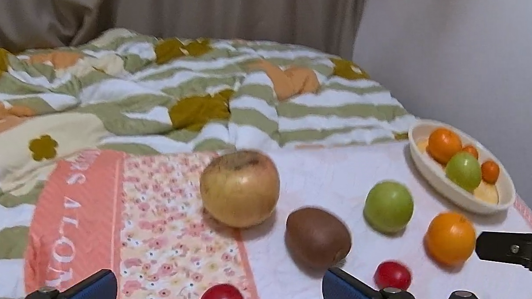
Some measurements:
[request] Would pulling the green apple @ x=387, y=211 to the left bring it closer to the centre of the photo?
[reply] Yes
[request] If this photo were cut into a left photo and a right photo, which one, right or left, would the green apple mostly fit into?
[reply] Right
